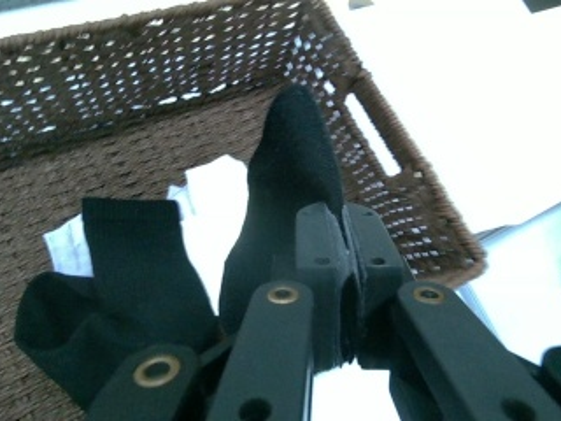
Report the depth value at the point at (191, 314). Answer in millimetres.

285 mm

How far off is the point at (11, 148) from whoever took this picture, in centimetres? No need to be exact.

33 cm

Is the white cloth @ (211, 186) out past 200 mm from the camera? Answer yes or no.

yes

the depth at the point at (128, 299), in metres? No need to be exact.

0.27 m

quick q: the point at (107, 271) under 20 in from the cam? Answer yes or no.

yes

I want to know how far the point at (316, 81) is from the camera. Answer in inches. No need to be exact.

14 in

